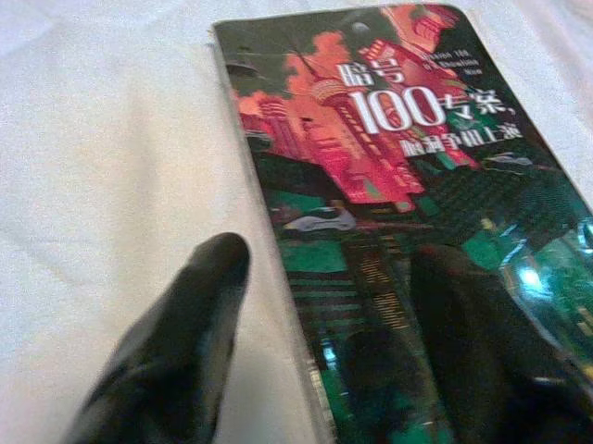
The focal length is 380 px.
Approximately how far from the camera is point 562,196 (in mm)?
156

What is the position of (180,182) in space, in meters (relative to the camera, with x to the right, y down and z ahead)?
(-0.046, -0.016, 0.145)

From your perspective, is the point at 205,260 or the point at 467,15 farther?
the point at 467,15

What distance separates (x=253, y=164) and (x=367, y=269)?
58 mm

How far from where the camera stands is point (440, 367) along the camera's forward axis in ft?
0.268

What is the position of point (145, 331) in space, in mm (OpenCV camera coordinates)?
(-26, 18, 64)

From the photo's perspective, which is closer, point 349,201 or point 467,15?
point 349,201

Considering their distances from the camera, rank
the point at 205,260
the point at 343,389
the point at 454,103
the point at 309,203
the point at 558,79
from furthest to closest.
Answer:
the point at 558,79, the point at 454,103, the point at 309,203, the point at 343,389, the point at 205,260

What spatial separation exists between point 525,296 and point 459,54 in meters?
0.127

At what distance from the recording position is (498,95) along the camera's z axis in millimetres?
181

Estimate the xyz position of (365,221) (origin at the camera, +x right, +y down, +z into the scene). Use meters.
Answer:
(0.024, -0.001, 0.135)

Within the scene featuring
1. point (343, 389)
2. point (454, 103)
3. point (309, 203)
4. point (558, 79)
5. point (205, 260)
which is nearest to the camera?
point (205, 260)

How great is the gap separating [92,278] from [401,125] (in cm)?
13.2

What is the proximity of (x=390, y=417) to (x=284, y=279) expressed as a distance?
0.164 feet

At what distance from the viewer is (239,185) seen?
0.145 m

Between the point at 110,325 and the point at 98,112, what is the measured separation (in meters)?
0.091

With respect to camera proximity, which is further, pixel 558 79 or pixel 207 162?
pixel 558 79

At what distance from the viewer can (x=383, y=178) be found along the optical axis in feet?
0.477

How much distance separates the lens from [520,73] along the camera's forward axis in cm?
22.1

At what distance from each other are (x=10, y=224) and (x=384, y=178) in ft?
0.437

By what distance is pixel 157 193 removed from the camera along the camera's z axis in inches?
5.55

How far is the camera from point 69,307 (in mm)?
117

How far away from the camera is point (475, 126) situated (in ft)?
0.547
